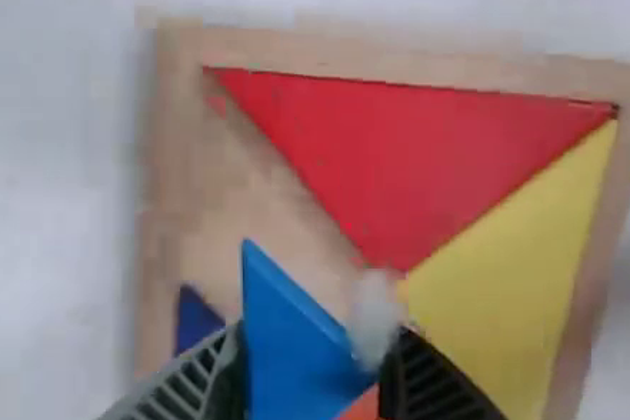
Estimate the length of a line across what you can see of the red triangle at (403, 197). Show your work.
True size ≈ 4.5 cm
Edge pixels: (397, 269), (413, 87)
Apparent size = sqrt((413 - 397)^2 + (269 - 87)^2) = 183 px
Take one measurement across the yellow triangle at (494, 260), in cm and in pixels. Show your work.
True size ≈ 3.7 cm
Edge pixels: (440, 247), (573, 281)
Apparent size = sqrt((573 - 440)^2 + (281 - 247)^2) = 137 px
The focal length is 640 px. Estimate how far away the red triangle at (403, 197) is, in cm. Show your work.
Depth = focal length * true size / apparent size = 640 * 4.5 / 183 = 15.7 cm
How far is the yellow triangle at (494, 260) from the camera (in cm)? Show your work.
Depth = focal length * true size / apparent size = 640 * 3.7 / 137 = 17.3 cm
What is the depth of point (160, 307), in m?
0.168
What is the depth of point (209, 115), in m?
0.157
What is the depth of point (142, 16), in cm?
15.2
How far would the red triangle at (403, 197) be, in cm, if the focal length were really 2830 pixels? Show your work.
Depth = focal length * true size / apparent size = 2830 * 4.5 / 183 = 69.6 cm
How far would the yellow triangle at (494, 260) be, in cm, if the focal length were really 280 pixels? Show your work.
Depth = focal length * true size / apparent size = 280 * 3.7 / 137 = 7.6 cm
